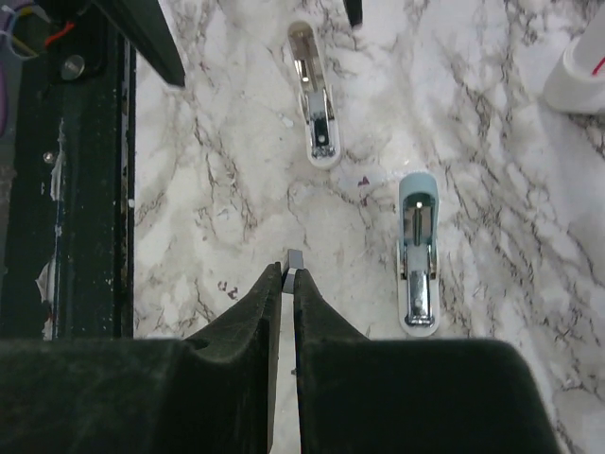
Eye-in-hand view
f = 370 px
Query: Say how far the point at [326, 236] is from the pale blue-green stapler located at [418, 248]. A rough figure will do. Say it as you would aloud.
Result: Seven centimetres.
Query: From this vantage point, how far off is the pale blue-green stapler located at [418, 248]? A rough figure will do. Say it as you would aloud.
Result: Twenty-five centimetres.
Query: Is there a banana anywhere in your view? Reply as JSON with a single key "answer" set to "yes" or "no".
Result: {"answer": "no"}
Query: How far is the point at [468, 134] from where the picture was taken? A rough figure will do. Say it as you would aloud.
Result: Twenty-eight centimetres.
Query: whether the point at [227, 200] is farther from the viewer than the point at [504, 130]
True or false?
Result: True.
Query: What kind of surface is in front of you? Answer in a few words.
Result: A white marble-patterned surface with grey veins
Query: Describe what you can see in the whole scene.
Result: My dark gripper fingers reach in from the bottom, with a small grey metallic piece at their tips, over a white marble-patterned surface. Two small stapler-like items lie on it, one pale blue-green on the right and one whitish near the top, and part of a white object shows at the upper right. On the left is a dark green area with some mixed items near its top, and other dark shapes poke in from the top edge.
